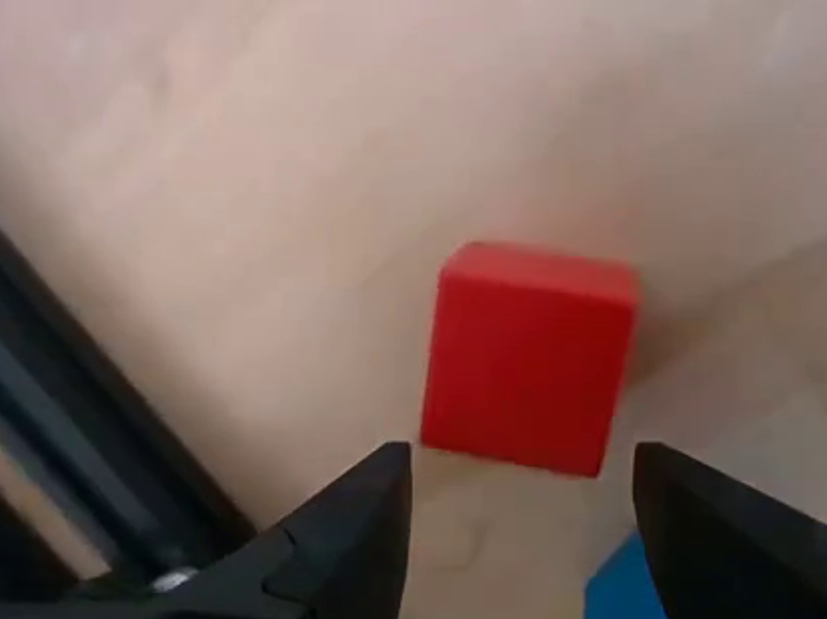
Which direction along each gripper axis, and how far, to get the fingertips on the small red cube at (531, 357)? right: 0.001 metres, up: 0.024 metres, back: 0.005 metres
